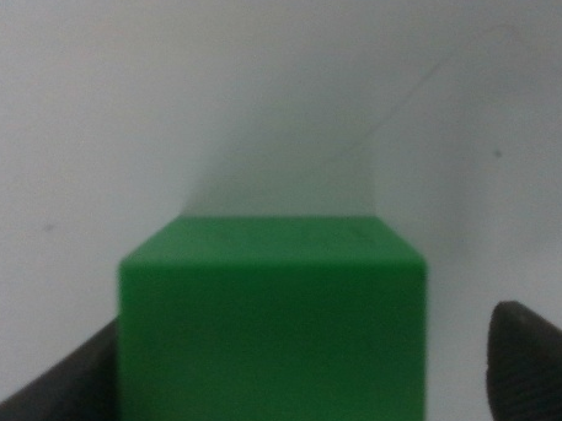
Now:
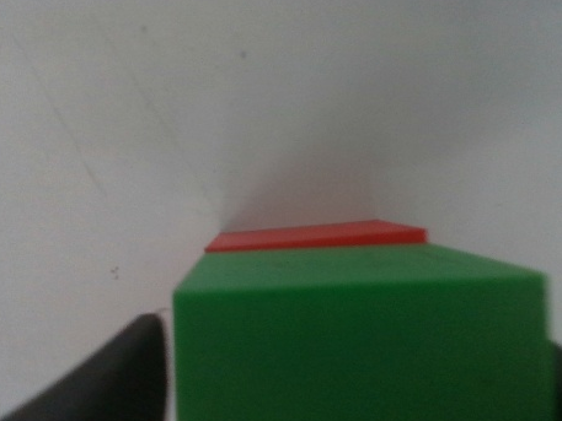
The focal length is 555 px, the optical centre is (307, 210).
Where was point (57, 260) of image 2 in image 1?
out of view
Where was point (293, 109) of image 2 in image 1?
out of view
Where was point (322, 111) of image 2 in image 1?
out of view
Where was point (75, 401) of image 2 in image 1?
on the gripper
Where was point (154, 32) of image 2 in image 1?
out of view
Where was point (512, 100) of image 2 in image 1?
out of view
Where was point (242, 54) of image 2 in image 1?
out of view
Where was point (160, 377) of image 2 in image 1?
on the gripper
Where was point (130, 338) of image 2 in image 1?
on the gripper
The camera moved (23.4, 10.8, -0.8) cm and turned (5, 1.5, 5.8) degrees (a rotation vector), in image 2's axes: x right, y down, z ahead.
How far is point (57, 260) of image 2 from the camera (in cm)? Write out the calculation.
Match in image 1: out of view, so can't triangulate
Estimated depth: about 16.6 cm
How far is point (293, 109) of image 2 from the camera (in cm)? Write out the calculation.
Match in image 1: out of view, so can't triangulate
Estimated depth: about 16.9 cm
